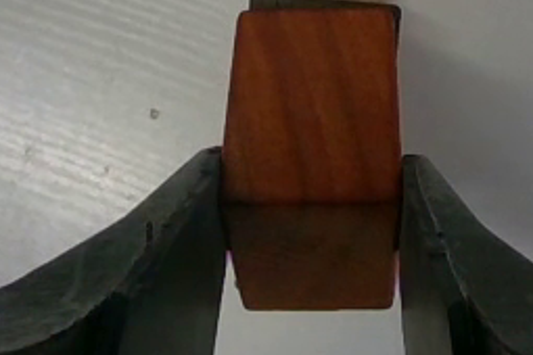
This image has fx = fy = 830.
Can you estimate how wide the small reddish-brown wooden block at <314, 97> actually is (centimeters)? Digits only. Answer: 3
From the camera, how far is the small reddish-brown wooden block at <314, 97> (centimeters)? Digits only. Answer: 14
